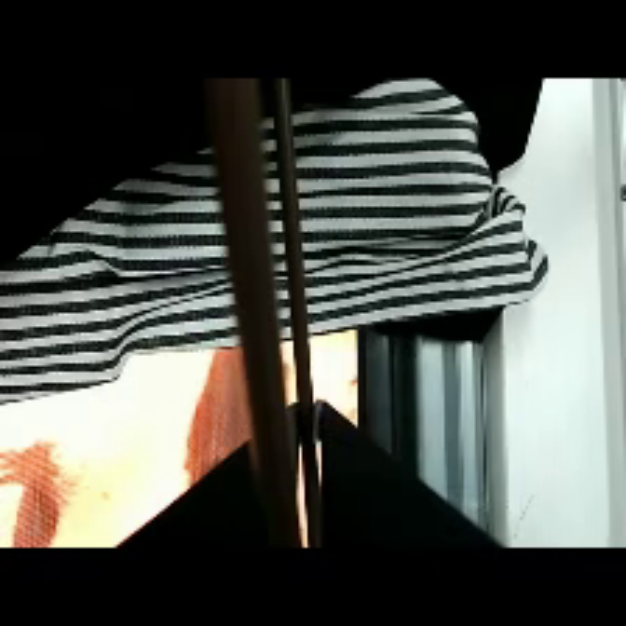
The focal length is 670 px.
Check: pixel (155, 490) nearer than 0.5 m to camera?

yes

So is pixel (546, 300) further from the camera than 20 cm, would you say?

yes

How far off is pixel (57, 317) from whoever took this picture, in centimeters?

around 22.6 cm

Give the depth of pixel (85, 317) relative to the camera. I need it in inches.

around 9.0 in

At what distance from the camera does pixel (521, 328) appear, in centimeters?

around 32.6 cm

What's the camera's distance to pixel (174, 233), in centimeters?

around 23.1 cm

